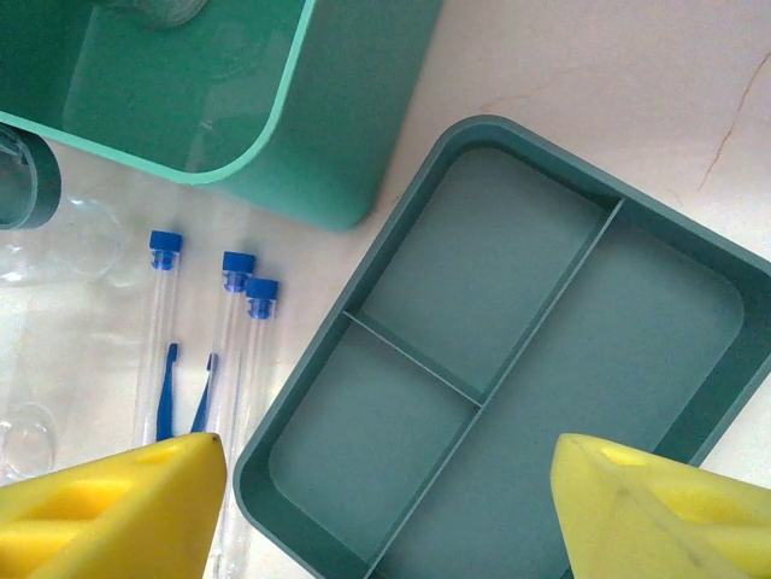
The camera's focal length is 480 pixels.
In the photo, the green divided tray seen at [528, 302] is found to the right of the gripper.
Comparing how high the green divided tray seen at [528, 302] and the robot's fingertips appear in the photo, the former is higher.
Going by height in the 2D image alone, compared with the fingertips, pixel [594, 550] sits lower.
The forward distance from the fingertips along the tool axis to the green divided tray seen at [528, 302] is 12.5 cm.
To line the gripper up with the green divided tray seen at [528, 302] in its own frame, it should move 6.4 cm right and 3.1 cm down.
